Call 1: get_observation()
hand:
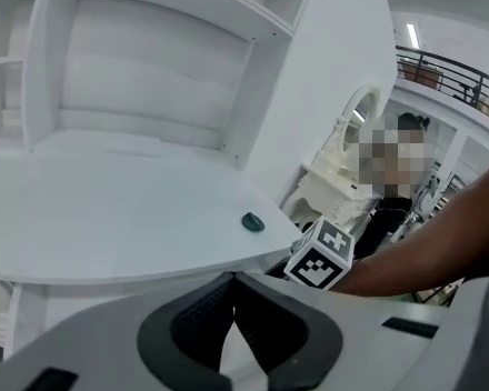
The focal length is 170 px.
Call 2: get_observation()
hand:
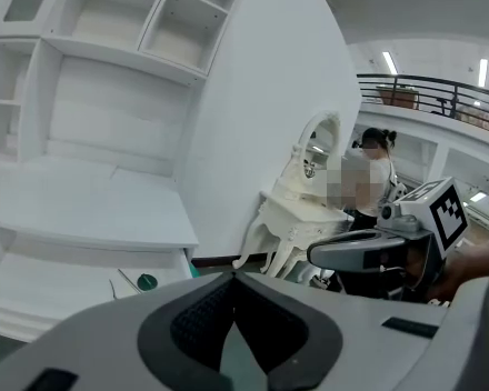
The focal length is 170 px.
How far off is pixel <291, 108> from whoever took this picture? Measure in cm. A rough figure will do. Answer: Approximately 115 centimeters.
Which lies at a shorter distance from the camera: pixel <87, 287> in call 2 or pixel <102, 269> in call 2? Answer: I'd say pixel <87, 287> in call 2.
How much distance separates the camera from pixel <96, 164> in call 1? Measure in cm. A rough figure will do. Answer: Somewhere near 33 centimeters.
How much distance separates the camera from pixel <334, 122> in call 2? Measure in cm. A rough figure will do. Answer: Maybe 140 centimeters.
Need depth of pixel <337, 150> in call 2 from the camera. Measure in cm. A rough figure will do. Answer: Depth: 158 centimeters.
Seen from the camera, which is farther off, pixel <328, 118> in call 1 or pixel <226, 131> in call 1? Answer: Pixel <328, 118> in call 1, by depth.
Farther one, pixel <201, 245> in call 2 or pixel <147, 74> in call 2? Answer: Pixel <201, 245> in call 2 lies farther out.
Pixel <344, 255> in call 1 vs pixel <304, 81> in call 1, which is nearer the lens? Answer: Pretty sure it's pixel <344, 255> in call 1.
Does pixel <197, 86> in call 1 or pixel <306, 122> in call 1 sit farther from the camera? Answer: My answer is pixel <306, 122> in call 1.
